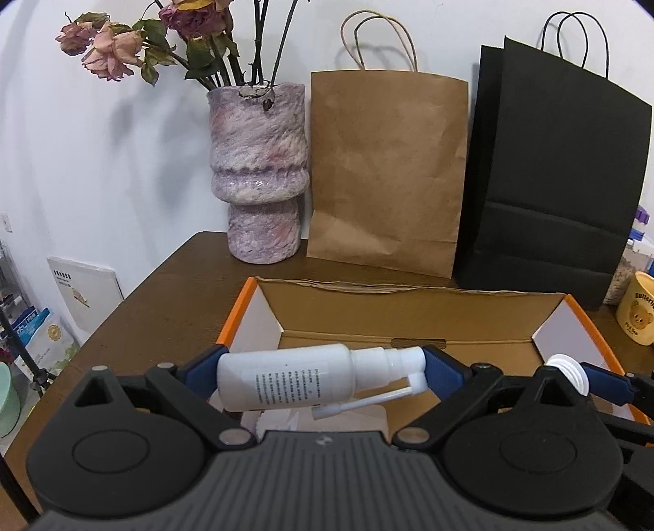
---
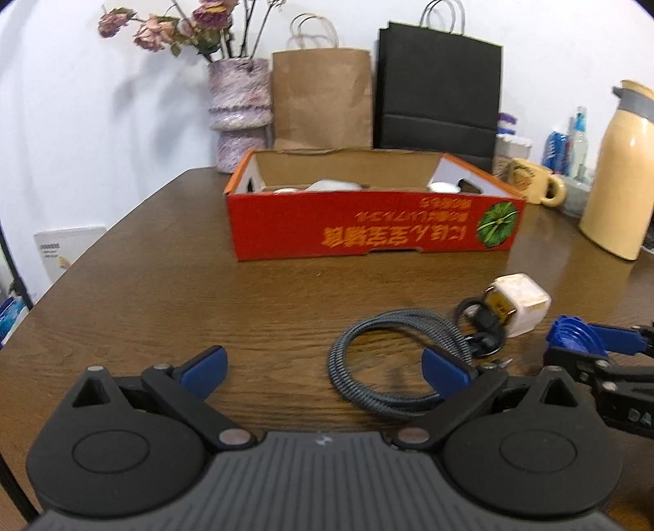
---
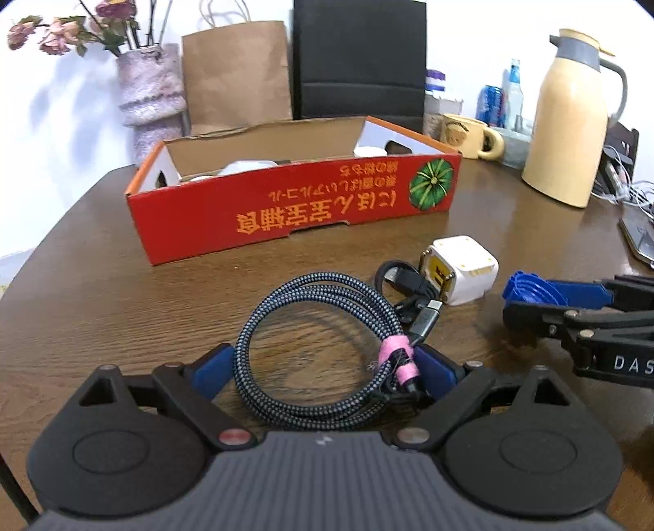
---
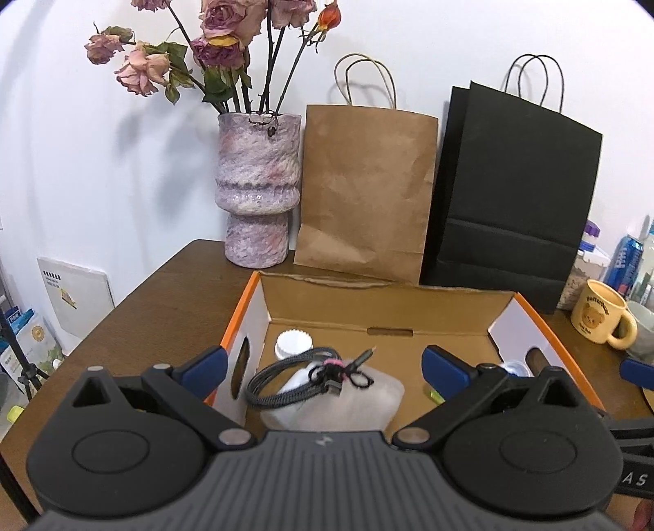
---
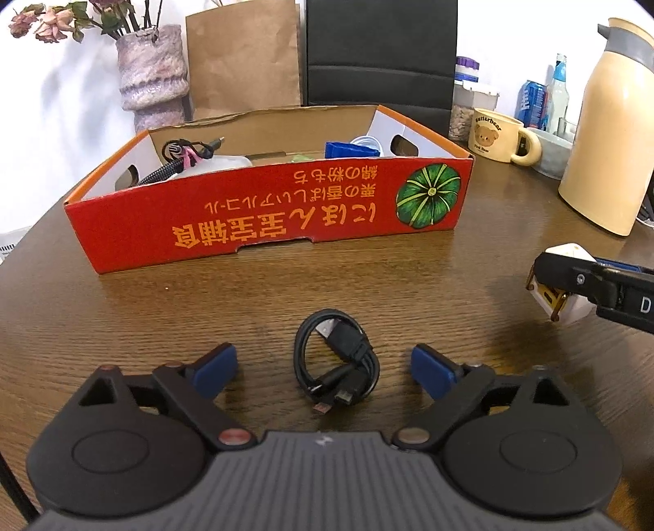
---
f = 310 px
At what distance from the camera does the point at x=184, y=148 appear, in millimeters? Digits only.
245
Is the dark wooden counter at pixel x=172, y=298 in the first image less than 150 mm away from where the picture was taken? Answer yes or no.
No.
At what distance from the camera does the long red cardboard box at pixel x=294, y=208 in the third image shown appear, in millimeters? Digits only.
262
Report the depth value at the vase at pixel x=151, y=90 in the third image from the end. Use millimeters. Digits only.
398
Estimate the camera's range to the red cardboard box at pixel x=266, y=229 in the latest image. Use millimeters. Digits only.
221
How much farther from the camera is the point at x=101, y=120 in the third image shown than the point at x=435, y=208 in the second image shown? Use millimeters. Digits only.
200
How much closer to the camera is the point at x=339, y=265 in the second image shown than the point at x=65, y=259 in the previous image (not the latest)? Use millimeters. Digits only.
410
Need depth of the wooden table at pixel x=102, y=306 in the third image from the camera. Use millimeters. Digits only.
202
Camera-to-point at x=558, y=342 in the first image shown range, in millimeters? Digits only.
245
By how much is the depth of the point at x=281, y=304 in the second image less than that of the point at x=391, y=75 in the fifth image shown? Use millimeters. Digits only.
179
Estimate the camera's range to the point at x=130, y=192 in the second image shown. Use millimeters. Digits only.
706
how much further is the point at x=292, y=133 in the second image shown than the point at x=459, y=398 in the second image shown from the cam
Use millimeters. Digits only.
517
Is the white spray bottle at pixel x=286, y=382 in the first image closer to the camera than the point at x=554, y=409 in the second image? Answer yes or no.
No.
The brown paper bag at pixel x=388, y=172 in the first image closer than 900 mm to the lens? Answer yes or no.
Yes.
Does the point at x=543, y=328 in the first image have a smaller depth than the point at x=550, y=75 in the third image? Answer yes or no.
Yes.
